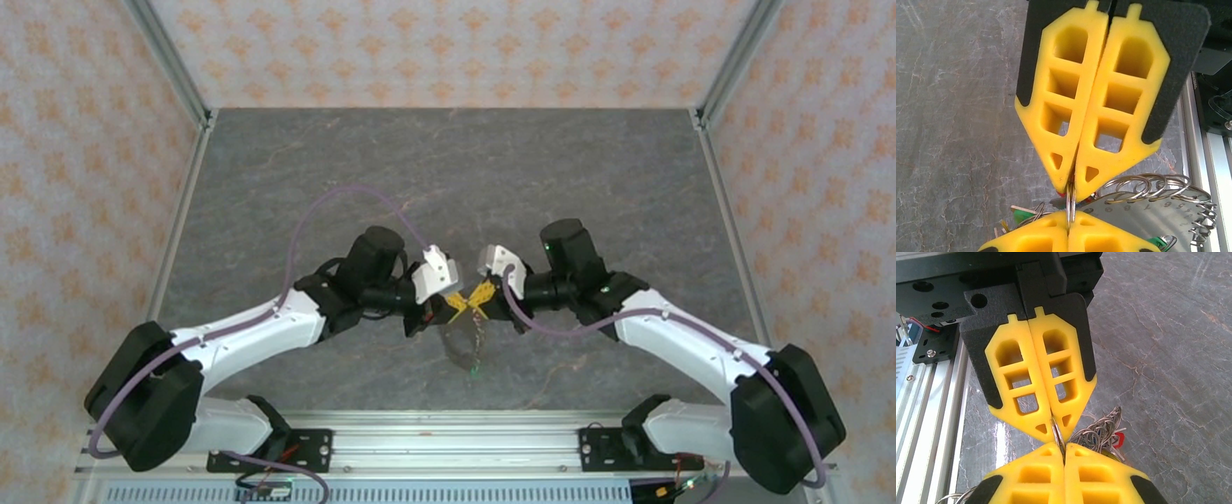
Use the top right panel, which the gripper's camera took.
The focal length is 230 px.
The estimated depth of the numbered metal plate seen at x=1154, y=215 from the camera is 5 inches.
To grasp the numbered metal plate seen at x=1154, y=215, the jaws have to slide right.
